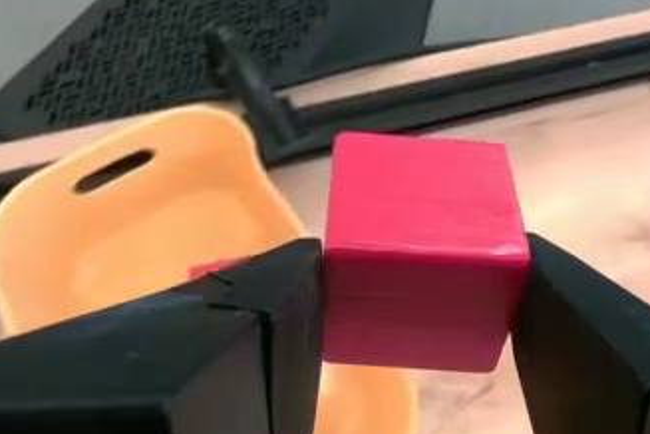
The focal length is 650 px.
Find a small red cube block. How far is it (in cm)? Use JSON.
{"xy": [428, 257], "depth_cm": 9.5}
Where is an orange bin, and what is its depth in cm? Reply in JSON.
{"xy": [162, 202], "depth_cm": 28.5}
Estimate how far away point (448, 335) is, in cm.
10.3
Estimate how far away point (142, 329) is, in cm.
6.0
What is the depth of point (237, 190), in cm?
28.7
